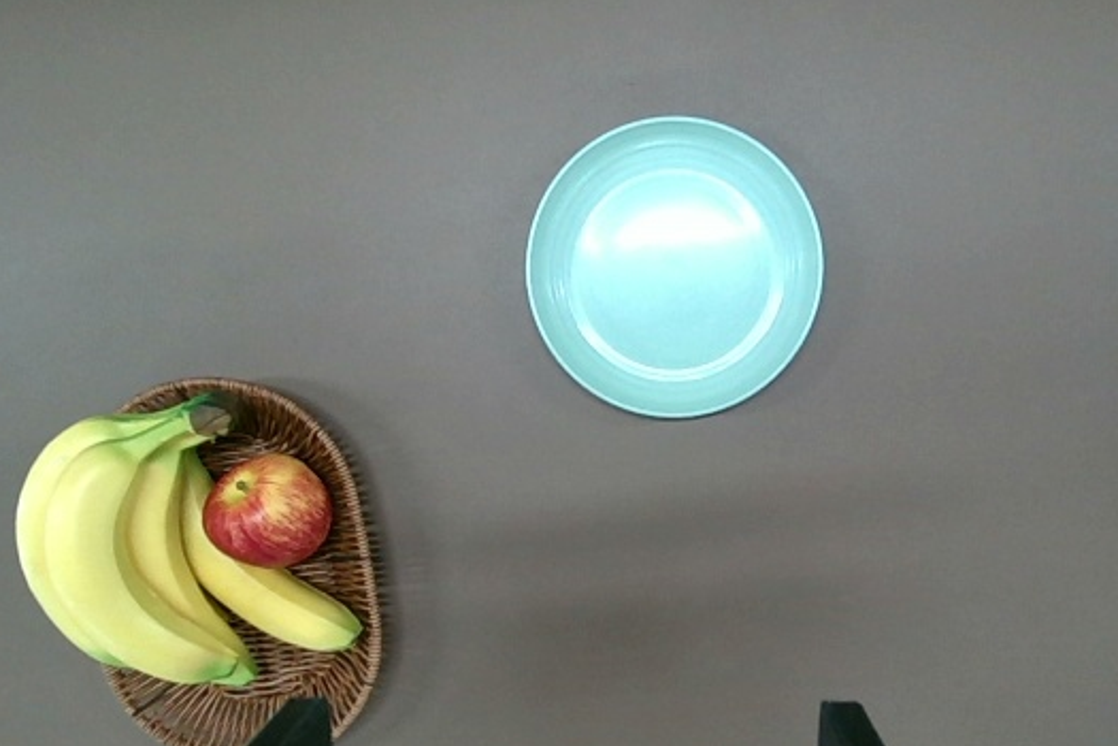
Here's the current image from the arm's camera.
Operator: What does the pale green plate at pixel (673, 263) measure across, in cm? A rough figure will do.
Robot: 20 cm
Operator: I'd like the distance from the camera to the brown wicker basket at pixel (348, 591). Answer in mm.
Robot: 584 mm
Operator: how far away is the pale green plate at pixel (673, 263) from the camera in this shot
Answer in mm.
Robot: 567 mm
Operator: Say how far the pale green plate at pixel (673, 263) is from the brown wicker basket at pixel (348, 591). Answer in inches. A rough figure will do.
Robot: 13 in
